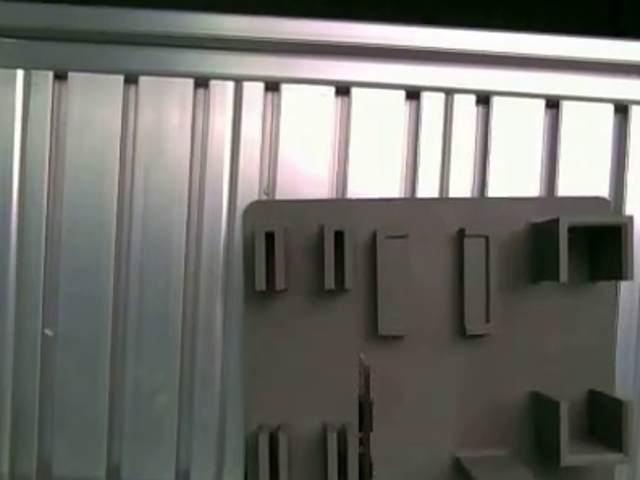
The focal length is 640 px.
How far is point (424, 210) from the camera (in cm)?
35.3
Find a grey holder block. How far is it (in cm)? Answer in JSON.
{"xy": [590, 432], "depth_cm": 35.5}
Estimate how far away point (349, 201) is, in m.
0.352
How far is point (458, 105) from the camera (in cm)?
35.9
